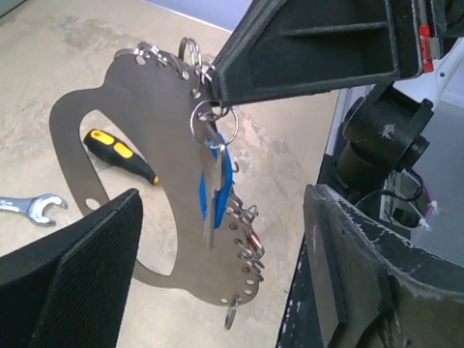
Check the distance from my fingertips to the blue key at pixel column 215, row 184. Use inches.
0.6

